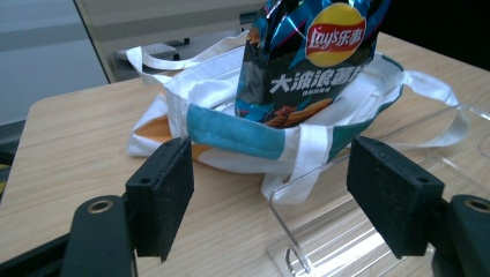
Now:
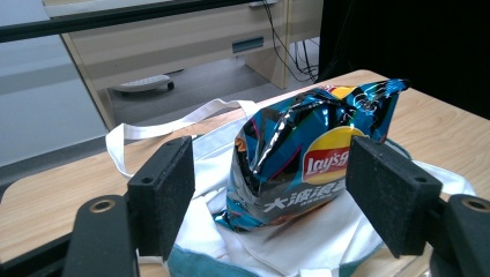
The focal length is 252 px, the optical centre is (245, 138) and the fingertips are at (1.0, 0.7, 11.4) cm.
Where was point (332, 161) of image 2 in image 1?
[332, 37]
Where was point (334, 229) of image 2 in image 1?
[331, 121]
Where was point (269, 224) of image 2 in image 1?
[273, 115]
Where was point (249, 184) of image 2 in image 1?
[259, 59]
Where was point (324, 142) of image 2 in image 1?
[326, 16]
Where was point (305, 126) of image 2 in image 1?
[311, 1]
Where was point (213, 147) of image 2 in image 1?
[223, 69]
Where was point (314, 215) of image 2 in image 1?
[314, 117]
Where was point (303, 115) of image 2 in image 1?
out of view
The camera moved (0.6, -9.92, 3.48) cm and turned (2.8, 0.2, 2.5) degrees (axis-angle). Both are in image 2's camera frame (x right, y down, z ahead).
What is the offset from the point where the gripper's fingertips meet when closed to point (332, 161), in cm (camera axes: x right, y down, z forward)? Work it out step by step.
Same point in image 1: (332, 37)
Lens distortion: small
With the camera's turn undone = (332, 37) rotated by (-2.8, -0.2, -2.5) degrees = (325, 48)
Disparity in y = 48 − 161 = -113 px
Pixels from centre = 48 − 138 = -90 px
Depth = (focal length × move down − pixels from centre × move ahead) / disparity = (252 × (-9.92) − (-90) × 3.48) / (-113) = (-2499.84 − (-313.2)) / (-113) = -2186.64 / (-113) = 19.4 cm
Right of the camera = (x − centre x) × depth / focal length = (332 − 245) × 19.4 / 252 = 6.7 cm
Down from the camera = (y − centre y) × depth / focal length = (161 − 138) × 19.4 / 252 = 1.8 cm
Offset = (right, down, depth) − fingertips = (6.7, 1.8, 19.4) − (1.0, 0.7, 11.4) = (5.7, 1.1, 8.0) cm
Would closing now pinch that exact spot? no
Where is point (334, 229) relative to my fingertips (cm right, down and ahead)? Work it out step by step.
Same point in image 1: (331, 121)
Lens distortion: small
With the camera's turn undone = (331, 121) rotated by (-2.8, -0.2, -2.5) degrees = (329, 130)
Disparity in y = 130 − 229 = -99 px
Pixels from centre = 130 − 138 = -8 px
Depth = (focal length × move down − pixels from centre × move ahead) / disparity = (252 × (-9.92) − (-8) × 3.48) / (-99) = (-2499.84 − (-27.84)) / (-99) = -2472 / (-99) = 25.0 cm
Right of the camera = (x − centre x) × depth / focal length = (334 − 245) × 25.0 / 252 = 8.8 cm
Down from the camera = (y − centre y) × depth / focal length = (229 − 138) × 25.0 / 252 = 9.0 cm
Offset = (right, down, depth) − fingertips = (8.8, 9.0, 25.0) − (1.0, 0.7, 11.4) = (7.8, 8.3, 13.6) cm
Would closing now pinch that exact spot? no
